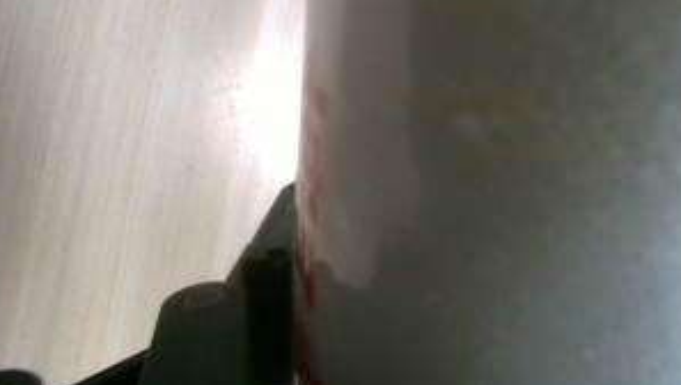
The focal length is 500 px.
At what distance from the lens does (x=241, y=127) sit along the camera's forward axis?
24.8 centimetres

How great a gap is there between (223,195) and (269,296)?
0.553 ft

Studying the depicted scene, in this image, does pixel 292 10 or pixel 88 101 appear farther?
pixel 292 10

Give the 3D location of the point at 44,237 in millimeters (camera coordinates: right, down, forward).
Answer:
(-94, 14, 171)

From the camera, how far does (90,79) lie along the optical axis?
171 mm

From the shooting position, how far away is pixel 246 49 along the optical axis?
0.778 feet

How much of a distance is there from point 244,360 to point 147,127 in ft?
0.497

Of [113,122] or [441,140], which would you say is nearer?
[441,140]

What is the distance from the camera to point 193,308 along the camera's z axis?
0.078m

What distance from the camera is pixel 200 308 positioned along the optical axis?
7.8 centimetres

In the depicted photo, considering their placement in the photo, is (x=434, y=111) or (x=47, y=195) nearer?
(x=434, y=111)

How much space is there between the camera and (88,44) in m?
0.168

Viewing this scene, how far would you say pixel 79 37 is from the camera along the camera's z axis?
0.538 feet

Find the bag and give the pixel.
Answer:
(597, 189)

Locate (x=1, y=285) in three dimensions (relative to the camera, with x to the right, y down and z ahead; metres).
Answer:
(-0.102, 0.028, 0.162)

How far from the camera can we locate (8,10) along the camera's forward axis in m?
0.145

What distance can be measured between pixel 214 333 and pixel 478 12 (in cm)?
5.4
